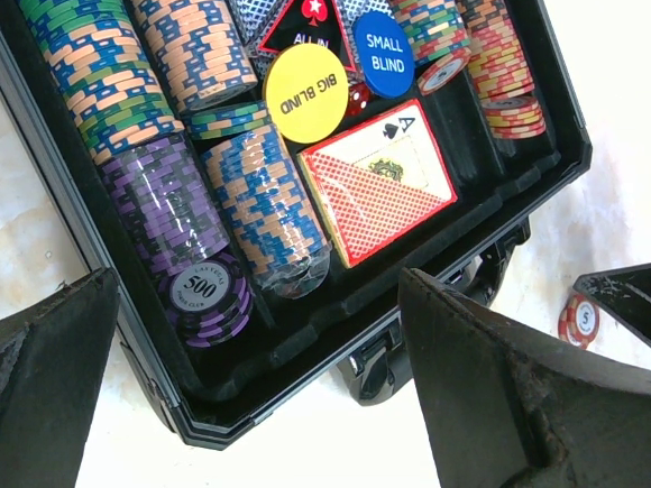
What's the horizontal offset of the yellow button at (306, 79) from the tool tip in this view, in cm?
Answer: 2.4 cm right.
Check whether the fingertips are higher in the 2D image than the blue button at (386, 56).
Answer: No.
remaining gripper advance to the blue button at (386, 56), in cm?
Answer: Roughly 16.0 cm.
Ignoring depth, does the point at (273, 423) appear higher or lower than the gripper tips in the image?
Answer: Lower.
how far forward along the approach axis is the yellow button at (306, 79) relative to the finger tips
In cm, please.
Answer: Roughly 12.1 cm.
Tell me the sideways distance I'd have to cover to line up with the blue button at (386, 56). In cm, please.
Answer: 7.1 cm right.
